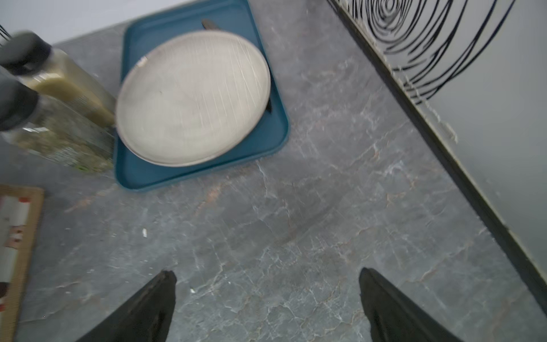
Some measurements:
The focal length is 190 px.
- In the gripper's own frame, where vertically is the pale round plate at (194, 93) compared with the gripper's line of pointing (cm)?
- Up 5.8 centimeters
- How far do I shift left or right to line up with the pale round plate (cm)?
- Left 10.5 centimeters
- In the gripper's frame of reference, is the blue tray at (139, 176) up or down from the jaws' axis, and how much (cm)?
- Down 2.4 centimeters
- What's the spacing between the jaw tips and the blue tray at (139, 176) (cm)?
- 21.7 centimeters
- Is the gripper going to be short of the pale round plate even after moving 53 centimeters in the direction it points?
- No
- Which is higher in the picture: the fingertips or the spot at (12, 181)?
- The spot at (12, 181)
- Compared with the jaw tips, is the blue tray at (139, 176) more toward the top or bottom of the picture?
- Top
